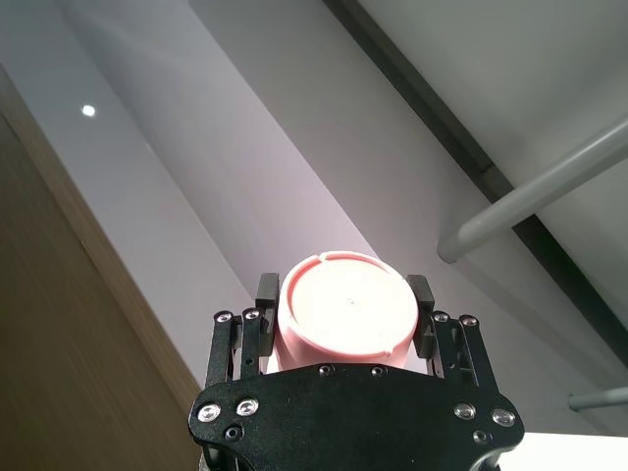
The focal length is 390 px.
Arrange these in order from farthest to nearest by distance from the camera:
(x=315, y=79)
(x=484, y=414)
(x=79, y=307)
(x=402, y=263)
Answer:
(x=79, y=307)
(x=315, y=79)
(x=402, y=263)
(x=484, y=414)

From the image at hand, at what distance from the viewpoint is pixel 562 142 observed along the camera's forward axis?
27.67 inches

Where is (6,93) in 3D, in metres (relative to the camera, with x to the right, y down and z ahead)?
(-0.916, -0.431, 1.132)

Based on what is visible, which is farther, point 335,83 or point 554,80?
point 335,83

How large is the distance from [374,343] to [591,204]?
0.76m

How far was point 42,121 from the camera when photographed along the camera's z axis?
1127mm

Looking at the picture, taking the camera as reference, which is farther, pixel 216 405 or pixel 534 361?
pixel 534 361

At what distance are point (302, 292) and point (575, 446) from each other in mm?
431

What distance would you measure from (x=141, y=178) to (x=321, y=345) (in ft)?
3.75

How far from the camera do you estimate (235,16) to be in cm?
78.0

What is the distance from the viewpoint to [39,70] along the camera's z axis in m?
1.18

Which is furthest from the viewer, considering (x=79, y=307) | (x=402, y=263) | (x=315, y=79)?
(x=79, y=307)

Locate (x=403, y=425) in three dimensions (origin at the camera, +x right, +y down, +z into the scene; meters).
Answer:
(0.023, 0.049, 0.101)

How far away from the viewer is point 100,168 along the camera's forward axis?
111.8cm

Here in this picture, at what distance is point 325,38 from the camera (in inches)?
34.48

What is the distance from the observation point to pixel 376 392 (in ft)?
0.36

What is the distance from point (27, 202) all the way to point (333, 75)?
900 mm

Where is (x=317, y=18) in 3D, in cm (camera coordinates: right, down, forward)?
(0.2, -51.9, 89.9)

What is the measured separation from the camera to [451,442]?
0.10m

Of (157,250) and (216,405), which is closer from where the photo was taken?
(216,405)

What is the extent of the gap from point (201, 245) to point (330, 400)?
102.3 centimetres

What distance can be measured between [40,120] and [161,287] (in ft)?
2.08

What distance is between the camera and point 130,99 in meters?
1.13
